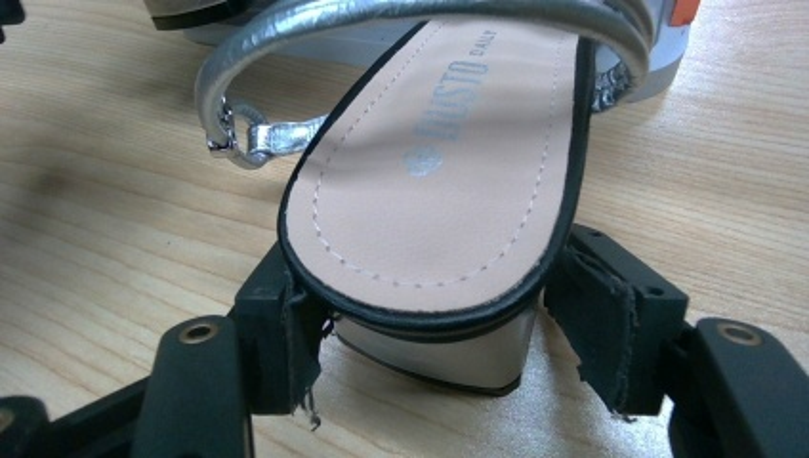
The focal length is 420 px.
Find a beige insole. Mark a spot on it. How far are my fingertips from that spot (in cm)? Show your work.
Where the fingertips would meet: at (436, 252), depth ≈ 11.2 cm
Beige insole: at (426, 195), depth ≈ 7.0 cm
Forward = object depth − fingertip depth = 7.0 − 11.2 = -4.2 cm
Right of the fingertips ≈ -0.5 cm
Down from the fingertips ≈ -1.2 cm
Total distance = √(forward² + right² + down²) = √((-4.2)² + (-0.5)² + (-1.2)²) = 4.4 cm
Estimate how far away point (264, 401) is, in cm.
6.6
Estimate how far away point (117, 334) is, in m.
0.128
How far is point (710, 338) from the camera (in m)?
0.057
